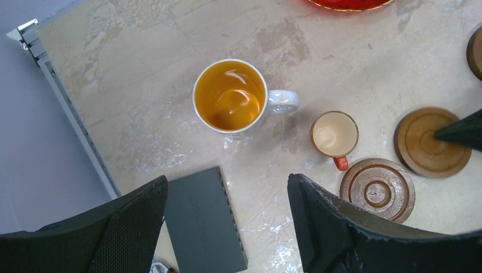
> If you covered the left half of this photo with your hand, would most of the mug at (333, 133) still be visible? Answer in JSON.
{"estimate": "yes"}
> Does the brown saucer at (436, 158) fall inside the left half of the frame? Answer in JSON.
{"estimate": "no"}
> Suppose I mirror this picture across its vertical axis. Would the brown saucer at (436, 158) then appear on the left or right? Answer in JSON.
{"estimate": "left"}
